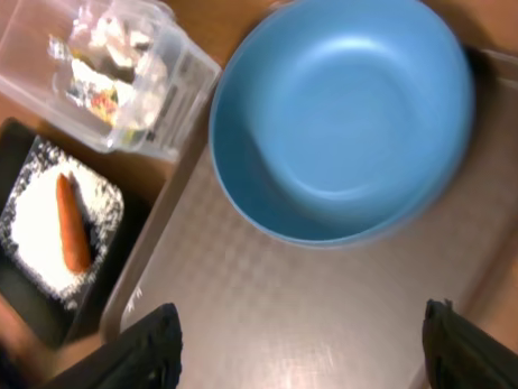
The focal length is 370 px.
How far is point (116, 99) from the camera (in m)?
0.419
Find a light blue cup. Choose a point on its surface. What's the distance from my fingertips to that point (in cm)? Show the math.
Where the fingertips would meet: at (292, 333), depth ≈ 9.5 cm
Light blue cup: at (340, 113), depth ≈ 31.7 cm
Ahead = object depth - fingertip depth = 31.7 - 9.5 = 22.2 cm
Right of the fingertips ≈ 4.1 cm
Down from the fingertips ≈ -11.0 cm
Distance = √(ahead² + right² + down²) = √(22.2² + 4.1² + (-11.0)²) = 25.1 cm
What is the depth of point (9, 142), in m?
0.479
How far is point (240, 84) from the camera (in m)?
0.327
